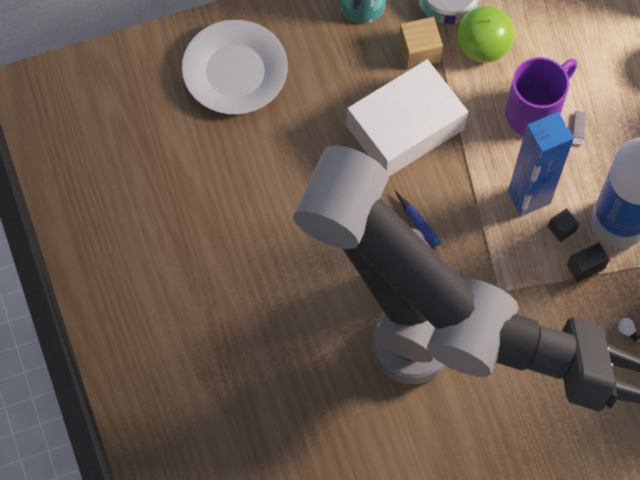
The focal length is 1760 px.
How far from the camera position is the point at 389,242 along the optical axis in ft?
6.336

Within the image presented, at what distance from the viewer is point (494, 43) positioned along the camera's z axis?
238.6 cm

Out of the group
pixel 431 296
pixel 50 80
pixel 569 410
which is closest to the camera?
pixel 431 296

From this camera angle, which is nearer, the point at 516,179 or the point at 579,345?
the point at 579,345

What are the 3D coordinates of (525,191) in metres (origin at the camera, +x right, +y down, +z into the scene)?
(0.268, -0.063, 2.294)

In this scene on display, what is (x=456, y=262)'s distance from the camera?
2.337 metres

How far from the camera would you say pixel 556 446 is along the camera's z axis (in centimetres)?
224.7

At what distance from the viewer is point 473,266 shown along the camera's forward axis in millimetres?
2336

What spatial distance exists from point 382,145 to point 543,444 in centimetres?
44.5

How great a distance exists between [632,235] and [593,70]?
0.269m

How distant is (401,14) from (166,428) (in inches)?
26.66

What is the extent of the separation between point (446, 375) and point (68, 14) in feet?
3.031

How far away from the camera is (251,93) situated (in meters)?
2.419

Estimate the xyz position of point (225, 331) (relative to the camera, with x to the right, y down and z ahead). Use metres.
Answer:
(-0.123, 0.120, 2.297)

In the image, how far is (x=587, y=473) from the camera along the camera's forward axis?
2235 mm

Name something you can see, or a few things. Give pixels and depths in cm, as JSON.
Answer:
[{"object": "box", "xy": [406, 118], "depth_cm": 234.8}, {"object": "marker", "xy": [419, 222], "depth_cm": 234.3}]

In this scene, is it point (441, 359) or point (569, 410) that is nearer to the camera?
point (441, 359)

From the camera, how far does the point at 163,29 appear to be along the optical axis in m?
2.459
